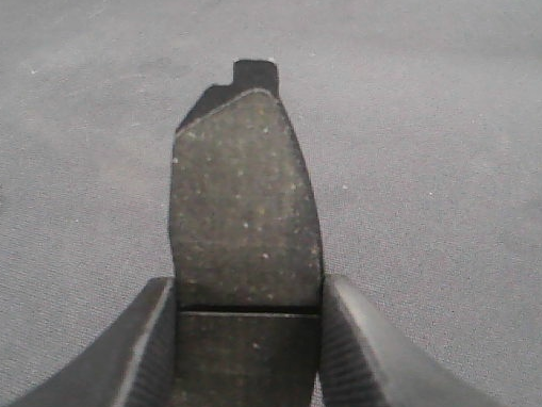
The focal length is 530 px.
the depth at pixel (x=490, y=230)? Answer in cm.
I'd estimate 43.0 cm.
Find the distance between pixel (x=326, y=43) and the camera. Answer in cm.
Maybe 66.2 cm.
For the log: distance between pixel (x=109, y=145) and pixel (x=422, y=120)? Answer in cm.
About 31.9 cm apart.
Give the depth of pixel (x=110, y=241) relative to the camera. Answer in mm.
It's about 444 mm away.
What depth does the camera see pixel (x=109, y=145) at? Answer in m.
Around 0.540 m.
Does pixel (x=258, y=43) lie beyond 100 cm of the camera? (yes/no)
No
